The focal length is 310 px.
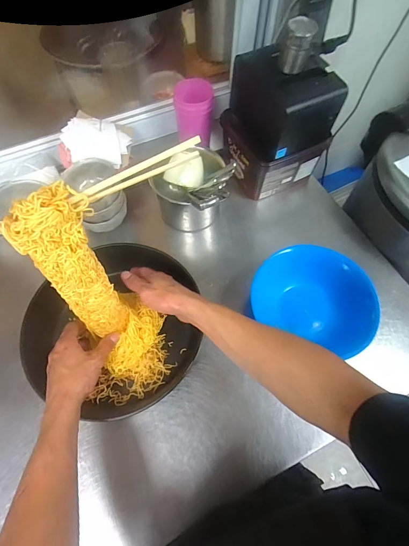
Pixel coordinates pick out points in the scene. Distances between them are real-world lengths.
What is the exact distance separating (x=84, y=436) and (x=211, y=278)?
35.4cm

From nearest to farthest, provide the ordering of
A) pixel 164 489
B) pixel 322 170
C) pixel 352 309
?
pixel 164 489
pixel 352 309
pixel 322 170

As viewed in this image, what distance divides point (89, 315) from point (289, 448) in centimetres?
37.9

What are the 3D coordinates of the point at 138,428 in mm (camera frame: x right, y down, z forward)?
(-108, 256, 512)

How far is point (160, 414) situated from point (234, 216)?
0.443 meters

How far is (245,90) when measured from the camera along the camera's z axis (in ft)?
1.994

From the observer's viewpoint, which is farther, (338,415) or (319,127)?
(319,127)

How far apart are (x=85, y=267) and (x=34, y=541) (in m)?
0.259

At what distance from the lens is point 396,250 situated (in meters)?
0.659

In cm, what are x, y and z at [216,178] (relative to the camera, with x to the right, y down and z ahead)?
(2.4, -18.6, 61.0)

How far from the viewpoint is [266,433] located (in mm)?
513

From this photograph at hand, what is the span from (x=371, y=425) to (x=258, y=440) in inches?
10.60

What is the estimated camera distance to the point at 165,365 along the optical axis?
0.544m

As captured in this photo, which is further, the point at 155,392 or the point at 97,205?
the point at 97,205

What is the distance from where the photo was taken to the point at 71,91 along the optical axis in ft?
2.843

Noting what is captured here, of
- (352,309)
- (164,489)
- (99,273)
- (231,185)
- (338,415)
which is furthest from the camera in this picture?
(231,185)

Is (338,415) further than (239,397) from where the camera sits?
No

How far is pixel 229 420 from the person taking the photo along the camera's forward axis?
0.520 metres

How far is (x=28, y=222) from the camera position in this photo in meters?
0.259

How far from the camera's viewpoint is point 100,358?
0.452m

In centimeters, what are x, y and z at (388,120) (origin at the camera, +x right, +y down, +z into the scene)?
(40.3, -33.4, 68.0)

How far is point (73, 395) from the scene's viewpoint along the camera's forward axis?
0.397 metres

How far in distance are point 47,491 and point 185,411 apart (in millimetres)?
245
